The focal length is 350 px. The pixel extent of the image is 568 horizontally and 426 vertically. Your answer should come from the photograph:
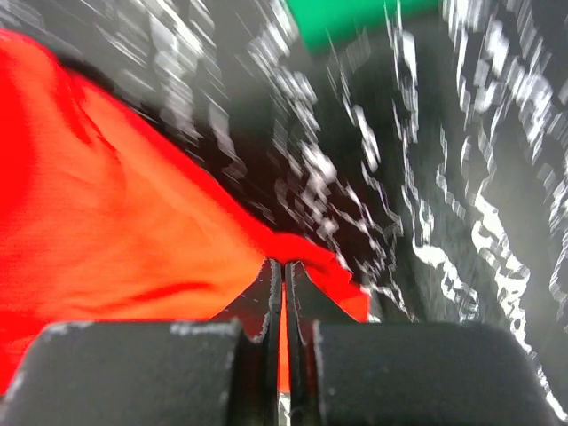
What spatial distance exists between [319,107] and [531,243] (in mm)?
236

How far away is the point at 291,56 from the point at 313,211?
0.515 ft

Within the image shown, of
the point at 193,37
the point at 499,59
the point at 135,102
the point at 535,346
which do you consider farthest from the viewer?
the point at 135,102

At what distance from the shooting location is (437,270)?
340mm

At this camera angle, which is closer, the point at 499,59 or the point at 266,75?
the point at 499,59

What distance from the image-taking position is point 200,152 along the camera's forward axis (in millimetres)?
382

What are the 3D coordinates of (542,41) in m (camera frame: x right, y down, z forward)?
(0.218, -0.150, 0.294)

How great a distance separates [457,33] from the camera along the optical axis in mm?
308

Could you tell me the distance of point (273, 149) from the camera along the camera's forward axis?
0.362 m

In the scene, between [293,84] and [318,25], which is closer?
[318,25]

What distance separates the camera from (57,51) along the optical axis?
0.408 m

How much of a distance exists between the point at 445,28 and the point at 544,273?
24.2cm

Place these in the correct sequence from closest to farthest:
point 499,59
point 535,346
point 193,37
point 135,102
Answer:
point 499,59
point 535,346
point 193,37
point 135,102

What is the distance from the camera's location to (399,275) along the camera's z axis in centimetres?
34.9

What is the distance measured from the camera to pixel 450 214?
0.330m

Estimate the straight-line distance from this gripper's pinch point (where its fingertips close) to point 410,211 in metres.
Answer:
0.226

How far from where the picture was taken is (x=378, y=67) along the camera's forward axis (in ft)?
1.073

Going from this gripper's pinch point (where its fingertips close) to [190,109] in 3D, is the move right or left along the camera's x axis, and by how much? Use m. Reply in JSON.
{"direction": "left", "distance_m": 0.104}

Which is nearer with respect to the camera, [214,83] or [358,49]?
[358,49]

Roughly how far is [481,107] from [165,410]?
0.356 metres

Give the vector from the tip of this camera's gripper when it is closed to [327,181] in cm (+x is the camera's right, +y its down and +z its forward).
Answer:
(4.3, -5.5, 20.4)

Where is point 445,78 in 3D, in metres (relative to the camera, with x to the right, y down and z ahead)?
(0.145, -0.126, 0.315)

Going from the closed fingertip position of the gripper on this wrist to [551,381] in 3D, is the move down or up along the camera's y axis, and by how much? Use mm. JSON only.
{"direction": "down", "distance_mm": 138}

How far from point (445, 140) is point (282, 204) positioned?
0.557 ft

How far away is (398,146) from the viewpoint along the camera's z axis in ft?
1.091

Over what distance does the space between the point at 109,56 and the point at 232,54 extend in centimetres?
15.1

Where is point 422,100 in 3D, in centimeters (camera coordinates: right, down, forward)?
(12.6, -10.8, 32.2)
